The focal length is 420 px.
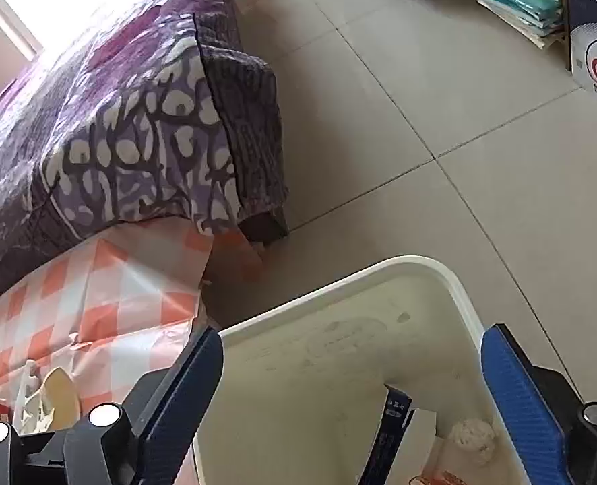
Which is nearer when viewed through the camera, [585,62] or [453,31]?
[585,62]

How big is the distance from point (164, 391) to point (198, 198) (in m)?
0.42

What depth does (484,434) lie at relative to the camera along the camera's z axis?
393mm

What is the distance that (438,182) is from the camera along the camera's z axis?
629 millimetres

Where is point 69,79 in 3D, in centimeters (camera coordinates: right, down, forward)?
(-48.7, -32.6, 72.0)

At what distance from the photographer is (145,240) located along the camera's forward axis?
1.774ft

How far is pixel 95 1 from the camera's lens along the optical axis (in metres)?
2.04

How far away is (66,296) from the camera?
46.8 cm

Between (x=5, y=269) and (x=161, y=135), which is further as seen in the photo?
(x=5, y=269)

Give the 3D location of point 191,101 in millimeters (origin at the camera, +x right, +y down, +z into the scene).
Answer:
(-133, -169, 475)

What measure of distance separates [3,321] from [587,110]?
1.02 metres

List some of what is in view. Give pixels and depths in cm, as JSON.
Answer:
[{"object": "bed", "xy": [84, 137], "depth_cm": 49.3}, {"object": "pale tiled floor", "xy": [422, 110], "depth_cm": 72.9}]

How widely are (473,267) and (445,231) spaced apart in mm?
74

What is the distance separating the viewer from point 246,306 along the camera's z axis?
0.67 m

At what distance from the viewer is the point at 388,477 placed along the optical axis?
1.340 feet

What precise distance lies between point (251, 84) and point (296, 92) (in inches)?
18.05

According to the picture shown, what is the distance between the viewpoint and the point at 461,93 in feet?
2.32
